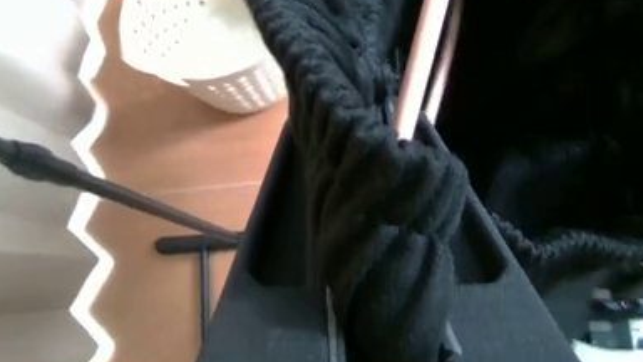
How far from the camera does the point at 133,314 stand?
136.5 cm

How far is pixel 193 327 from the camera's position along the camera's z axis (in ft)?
4.336

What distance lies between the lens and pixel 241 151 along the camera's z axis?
140.4cm

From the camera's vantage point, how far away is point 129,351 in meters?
1.344

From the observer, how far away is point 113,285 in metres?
1.393
